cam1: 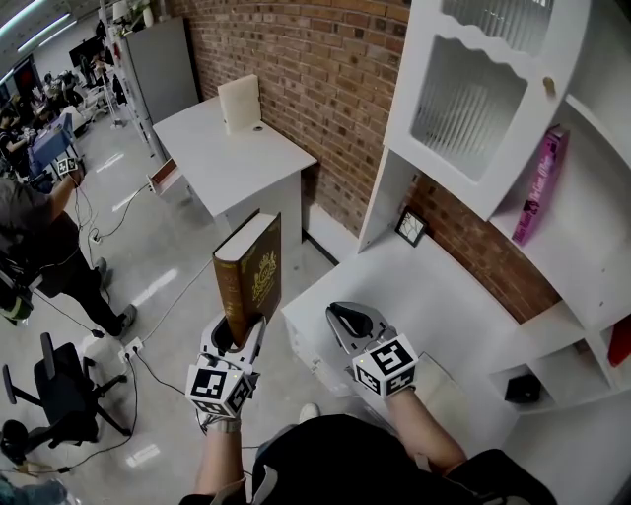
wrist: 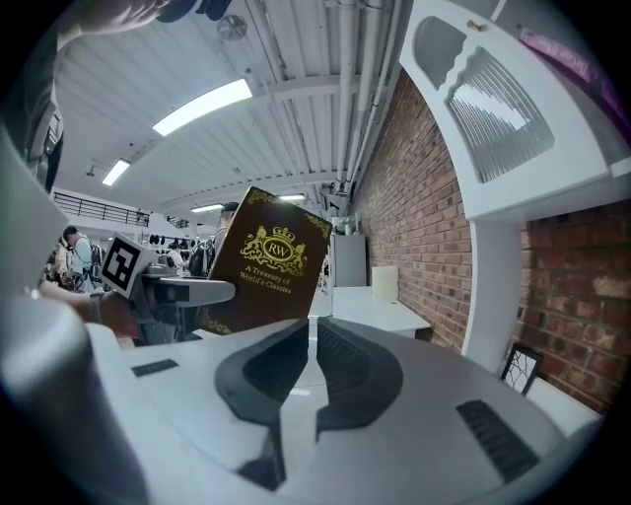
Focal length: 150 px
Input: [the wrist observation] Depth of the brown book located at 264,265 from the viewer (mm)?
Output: Roughly 205 millimetres.
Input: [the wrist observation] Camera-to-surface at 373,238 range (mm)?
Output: About 2077 millimetres.
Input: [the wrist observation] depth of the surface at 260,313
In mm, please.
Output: It's about 192 millimetres away.
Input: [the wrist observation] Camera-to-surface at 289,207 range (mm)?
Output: That's 235 millimetres.
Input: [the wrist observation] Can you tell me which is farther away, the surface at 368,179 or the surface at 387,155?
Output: Looks like the surface at 368,179.
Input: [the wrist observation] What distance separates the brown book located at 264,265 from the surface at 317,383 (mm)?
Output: roughly 1362 millimetres
